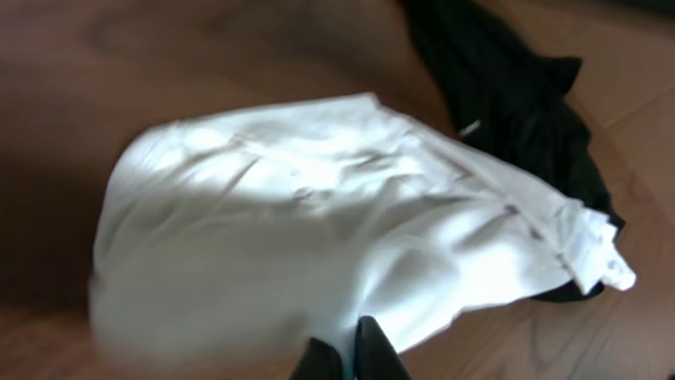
Q: Identify the one closer to the camera: the spot at [151, 366] or the spot at [91, 23].
A: the spot at [151, 366]
Q: Quick one: depth of the spot at [311, 85]?
A: 0.425m
Q: In this picture, how far from the camera is the spot at [80, 106]?
A: 0.292m
Q: Which one is closer to the lens, the spot at [183, 76] or the spot at [665, 152], in this image?
A: the spot at [183, 76]
Q: What distance separates the spot at [13, 220] from the camera?
A: 0.241m
Q: Taking depth into account, what's the distance between the spot at [151, 366] and the spot at [183, 76]?
A: 0.235m
